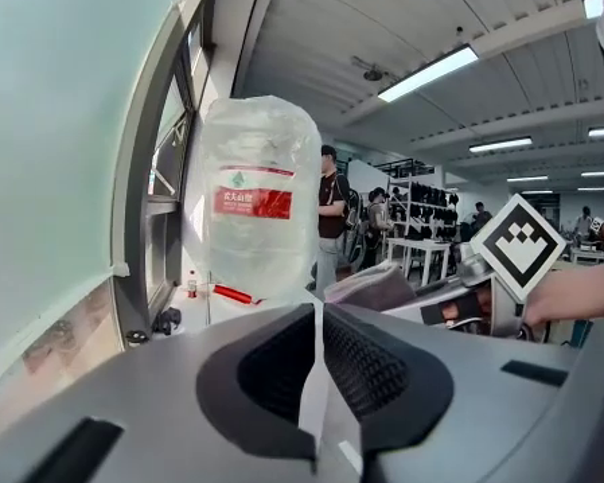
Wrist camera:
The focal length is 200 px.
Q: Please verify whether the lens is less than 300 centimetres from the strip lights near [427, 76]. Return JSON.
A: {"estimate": true}
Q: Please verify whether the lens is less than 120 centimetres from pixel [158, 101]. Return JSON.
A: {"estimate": true}
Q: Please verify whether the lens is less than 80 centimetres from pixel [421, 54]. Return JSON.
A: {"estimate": false}
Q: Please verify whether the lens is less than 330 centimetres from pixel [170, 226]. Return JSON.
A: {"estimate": true}
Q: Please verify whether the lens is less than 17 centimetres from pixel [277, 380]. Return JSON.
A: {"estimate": true}
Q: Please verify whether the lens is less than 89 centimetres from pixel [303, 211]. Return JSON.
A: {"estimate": true}
